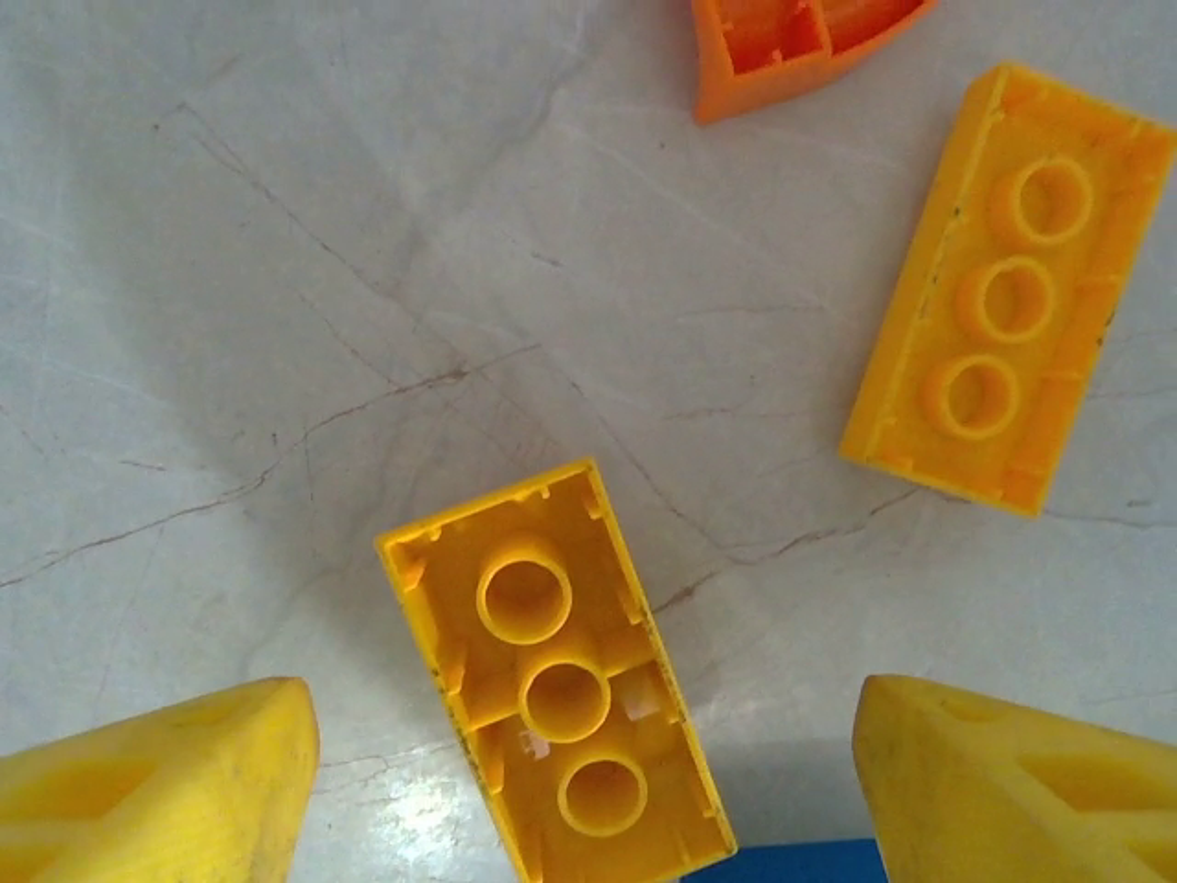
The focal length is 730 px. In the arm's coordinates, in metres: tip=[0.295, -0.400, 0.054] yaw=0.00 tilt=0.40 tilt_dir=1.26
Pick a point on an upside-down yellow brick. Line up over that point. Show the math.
Upside-down yellow brick: pixel (552, 681)
Where the gripper would land: (573, 681)
Error right in the image ≈ -0.003 m
Error up in the image ≈ -0.002 m
Image right, in the arm's axes = (cos(yaw), sin(yaw)) = (cos(0.00), sin(0.00)) = (1.000, 0.000)
Image up, in the arm's axes = (-sin(yaw), cos(yaw)) = (0.000, 1.000)
Move = error right × image right + error up × image up = -0.003 × (1.000, 0.000) + (-0.002) × (0.000, 1.000) = (-0.003, -0.002) m
Target = tip + move = (0.295, -0.400) + (-0.003, -0.002) = (0.292, -0.402) m
Length of the move = √((-0.003)² + (-0.002)²) = 0.004 m
Lined up already (within 0.02 m)? 0.004 < 0.02, so yes
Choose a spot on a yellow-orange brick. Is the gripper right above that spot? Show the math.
Yellow-orange brick: pixel (1012, 286)
Where the gripper would land: (573, 681)
Error right in the image ≈ 0.071 m
Error up in the image ≈ 0.058 m
Image right, in the arm's axes = (cos(yaw), sin(yaw)) = (cos(0.00), sin(0.00)) = (1.000, 0.000)
Image up, in the arm's axes = (-sin(yaw), cos(yaw)) = (0.000, 1.000)
Move = error right × image right + error up × image up = 0.071 × (1.000, 0.000) + 0.058 × (0.000, 1.000) = (0.071, 0.058) m
Target = tip + move = (0.295, -0.400) + (0.071, 0.058) = (0.366, -0.342) m
Length of the move = √(0.071² + 0.058²) = 0.092 m
Lined up (within 0.02 m)? 0.092 ≥ 0.02, so no
